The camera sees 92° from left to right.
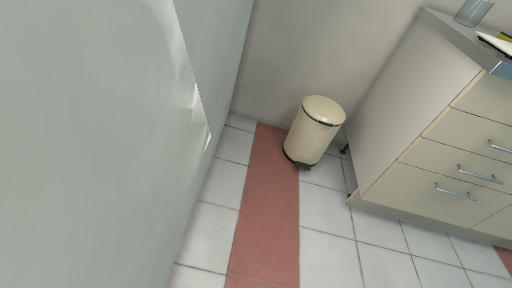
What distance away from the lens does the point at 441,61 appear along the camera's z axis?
3.156ft

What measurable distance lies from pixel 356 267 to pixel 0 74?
132.3 cm

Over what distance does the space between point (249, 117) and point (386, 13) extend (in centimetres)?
95.5

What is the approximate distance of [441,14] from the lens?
112.2 cm

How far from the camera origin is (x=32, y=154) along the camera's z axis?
0.438 feet

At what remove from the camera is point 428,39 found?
107.4 cm

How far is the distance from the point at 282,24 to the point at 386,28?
517 millimetres

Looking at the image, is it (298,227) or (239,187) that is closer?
(298,227)

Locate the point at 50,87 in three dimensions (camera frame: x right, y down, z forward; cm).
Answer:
(-10.9, -3.0, 13.3)

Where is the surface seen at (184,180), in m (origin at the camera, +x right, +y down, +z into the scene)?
(-0.189, 0.097, 0.661)

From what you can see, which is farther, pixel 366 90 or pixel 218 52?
pixel 366 90

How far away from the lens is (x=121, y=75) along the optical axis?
0.659 ft

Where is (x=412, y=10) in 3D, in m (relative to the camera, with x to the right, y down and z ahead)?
(0.739, -0.630, 1.179)

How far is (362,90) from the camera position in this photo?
4.848 ft

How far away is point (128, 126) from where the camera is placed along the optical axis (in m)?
0.239

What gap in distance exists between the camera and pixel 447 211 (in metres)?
1.221

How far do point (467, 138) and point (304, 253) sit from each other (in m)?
0.792

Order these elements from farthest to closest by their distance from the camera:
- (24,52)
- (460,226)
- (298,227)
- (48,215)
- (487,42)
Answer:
(460,226) → (298,227) → (487,42) → (48,215) → (24,52)

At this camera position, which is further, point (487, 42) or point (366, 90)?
point (366, 90)

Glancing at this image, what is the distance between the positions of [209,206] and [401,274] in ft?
3.143

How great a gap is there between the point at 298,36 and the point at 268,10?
202 mm

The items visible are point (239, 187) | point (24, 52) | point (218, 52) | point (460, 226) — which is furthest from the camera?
point (460, 226)

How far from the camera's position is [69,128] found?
157mm
